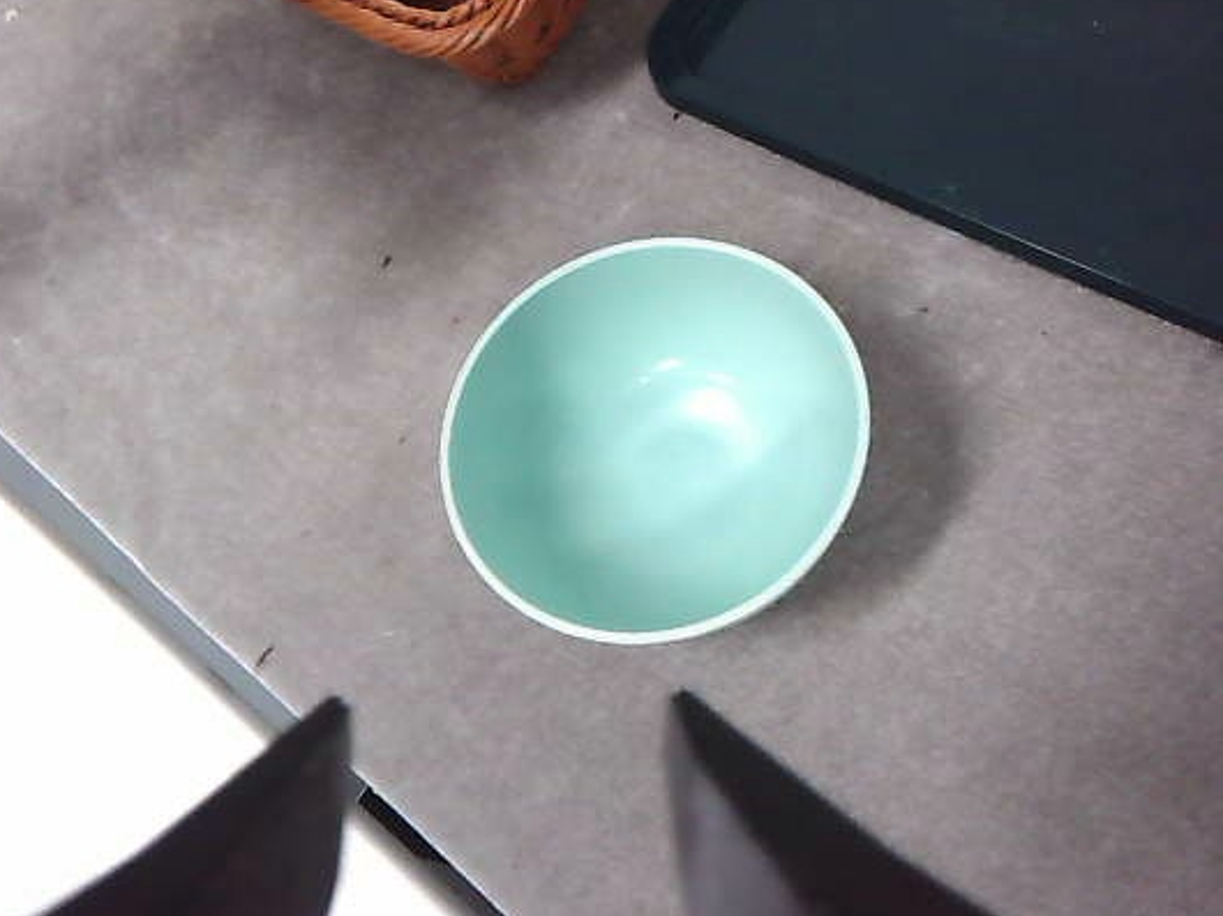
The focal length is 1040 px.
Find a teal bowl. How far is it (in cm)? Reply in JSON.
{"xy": [661, 444], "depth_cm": 34.0}
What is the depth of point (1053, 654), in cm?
28.3
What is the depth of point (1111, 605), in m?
0.282
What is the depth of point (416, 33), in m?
0.356
